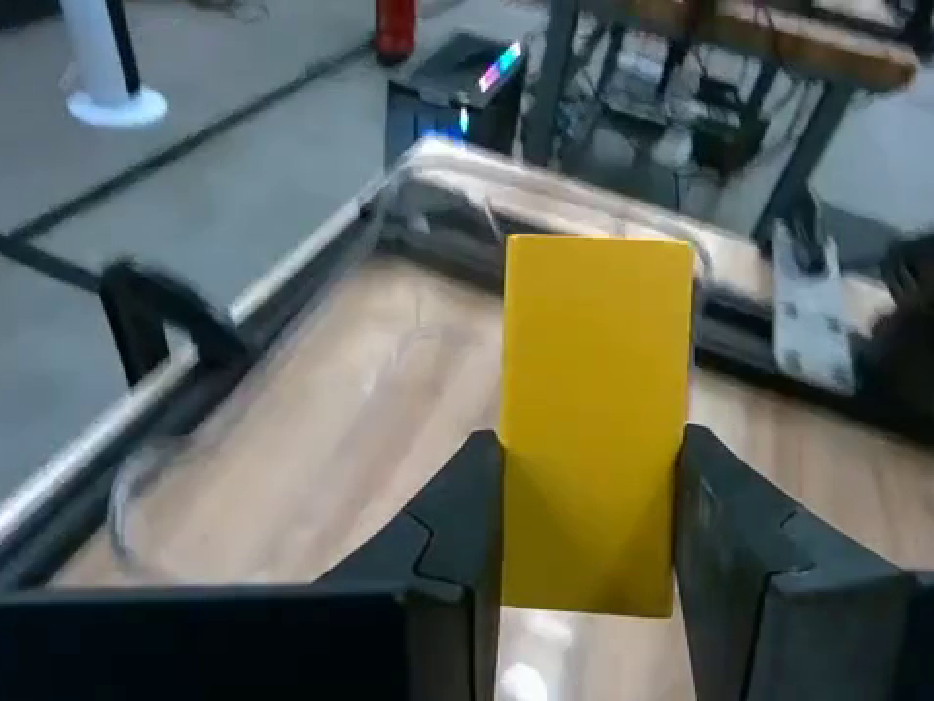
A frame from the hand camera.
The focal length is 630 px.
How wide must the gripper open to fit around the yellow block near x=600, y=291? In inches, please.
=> Maybe 1.1in.
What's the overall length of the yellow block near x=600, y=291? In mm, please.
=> Best guess, 58mm.
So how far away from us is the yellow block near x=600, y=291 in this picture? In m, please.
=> It's 0.097m away.
